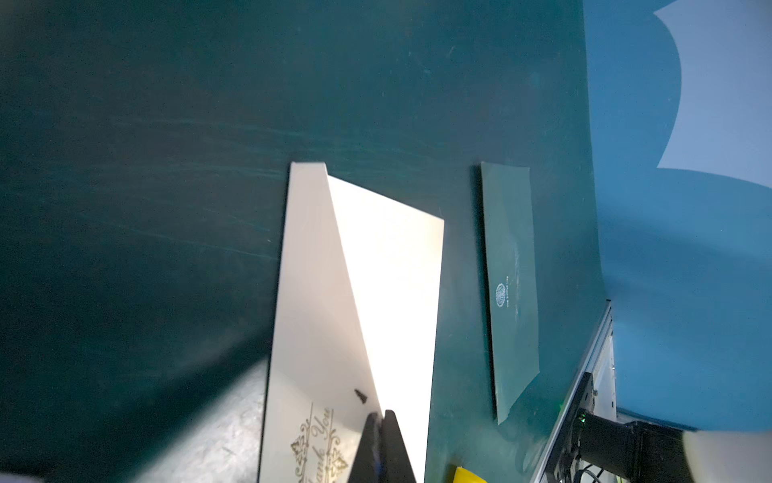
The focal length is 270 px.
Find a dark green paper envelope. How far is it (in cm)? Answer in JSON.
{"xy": [508, 212], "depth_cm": 25.5}
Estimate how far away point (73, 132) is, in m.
0.079
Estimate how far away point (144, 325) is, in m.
0.091
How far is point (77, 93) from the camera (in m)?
0.080
